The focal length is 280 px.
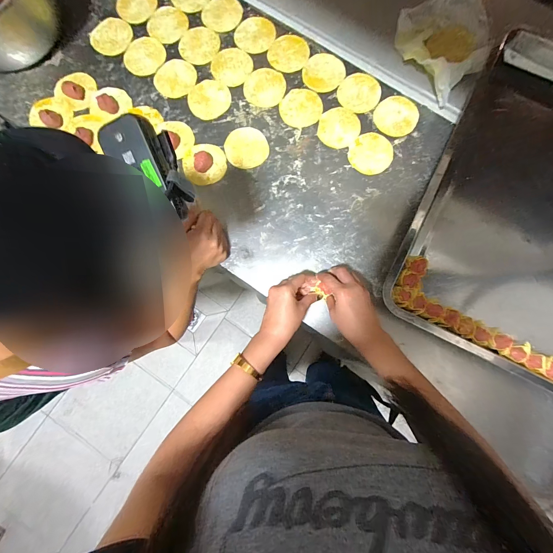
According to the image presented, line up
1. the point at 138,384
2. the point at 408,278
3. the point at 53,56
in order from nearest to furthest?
the point at 408,278 < the point at 53,56 < the point at 138,384

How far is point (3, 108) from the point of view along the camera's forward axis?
554 millimetres

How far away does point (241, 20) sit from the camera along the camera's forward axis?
22.86 inches

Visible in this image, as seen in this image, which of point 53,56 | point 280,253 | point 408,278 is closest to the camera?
point 408,278

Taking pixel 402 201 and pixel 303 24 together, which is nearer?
pixel 402 201

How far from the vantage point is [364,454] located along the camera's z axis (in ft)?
0.651

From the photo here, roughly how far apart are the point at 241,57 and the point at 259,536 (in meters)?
0.718

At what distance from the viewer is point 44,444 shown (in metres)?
1.294

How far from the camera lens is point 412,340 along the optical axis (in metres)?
0.499

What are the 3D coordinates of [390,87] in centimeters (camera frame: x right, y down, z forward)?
(22.9, -37.9, 55.3)

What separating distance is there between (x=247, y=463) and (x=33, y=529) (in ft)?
5.944

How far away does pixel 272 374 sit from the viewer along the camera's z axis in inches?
38.50

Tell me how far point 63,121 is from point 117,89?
121mm

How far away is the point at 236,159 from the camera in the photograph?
541mm

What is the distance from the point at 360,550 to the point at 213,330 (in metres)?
1.239

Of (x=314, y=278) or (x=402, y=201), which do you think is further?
(x=402, y=201)

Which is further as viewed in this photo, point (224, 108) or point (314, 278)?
point (224, 108)

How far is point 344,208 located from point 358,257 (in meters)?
0.096

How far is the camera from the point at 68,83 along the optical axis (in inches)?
21.67

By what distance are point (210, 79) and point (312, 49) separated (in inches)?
8.48

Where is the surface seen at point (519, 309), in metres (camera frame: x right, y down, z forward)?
(0.463, 0.063, 0.525)

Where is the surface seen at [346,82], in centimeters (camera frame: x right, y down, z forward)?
(14.1, -39.0, 55.4)

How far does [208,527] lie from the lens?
0.166m
